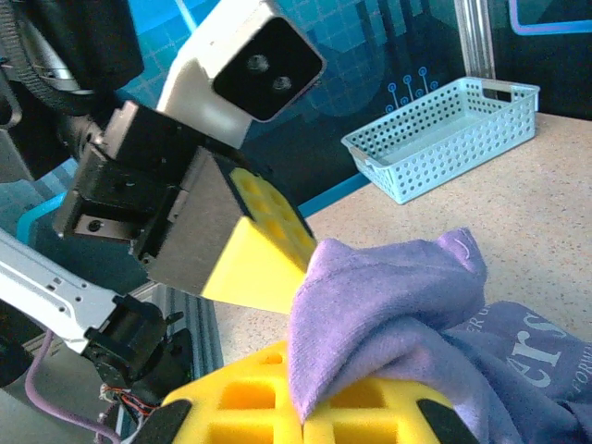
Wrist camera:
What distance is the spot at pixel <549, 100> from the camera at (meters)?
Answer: It's roughly 0.660 meters from the lens.
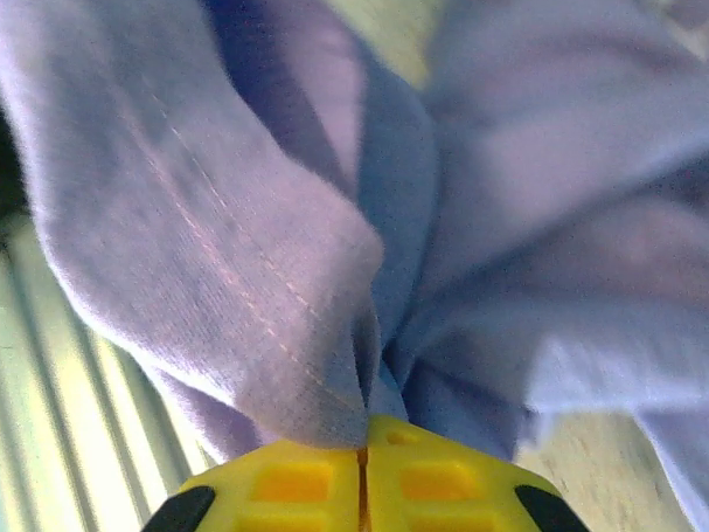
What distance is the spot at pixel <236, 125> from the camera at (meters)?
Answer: It's roughly 0.073 meters from the lens.
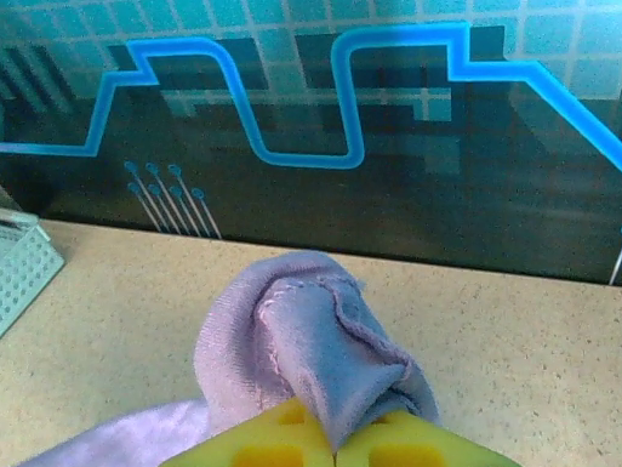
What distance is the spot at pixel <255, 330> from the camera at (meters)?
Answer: It's roughly 0.097 meters from the lens.
